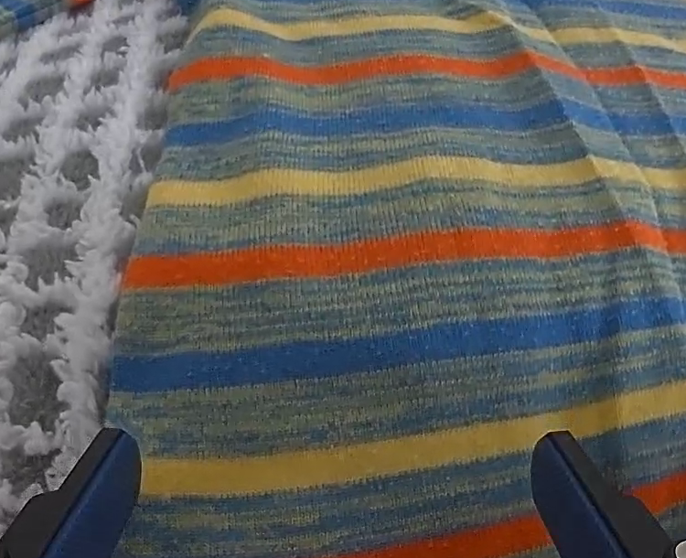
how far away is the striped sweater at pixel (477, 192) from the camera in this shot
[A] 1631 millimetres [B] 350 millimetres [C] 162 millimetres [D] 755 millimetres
[C] 162 millimetres
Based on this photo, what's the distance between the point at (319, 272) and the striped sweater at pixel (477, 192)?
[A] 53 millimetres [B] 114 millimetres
[A] 53 millimetres
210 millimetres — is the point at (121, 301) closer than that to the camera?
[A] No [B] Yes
[B] Yes
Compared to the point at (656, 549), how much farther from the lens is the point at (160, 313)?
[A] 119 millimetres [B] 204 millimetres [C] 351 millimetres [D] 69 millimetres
[D] 69 millimetres
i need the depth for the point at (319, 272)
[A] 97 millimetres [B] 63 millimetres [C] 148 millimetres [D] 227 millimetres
[C] 148 millimetres
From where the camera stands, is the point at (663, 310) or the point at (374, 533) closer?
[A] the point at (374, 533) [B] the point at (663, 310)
[A] the point at (374, 533)
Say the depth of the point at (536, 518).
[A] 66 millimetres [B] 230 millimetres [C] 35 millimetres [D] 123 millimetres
[D] 123 millimetres
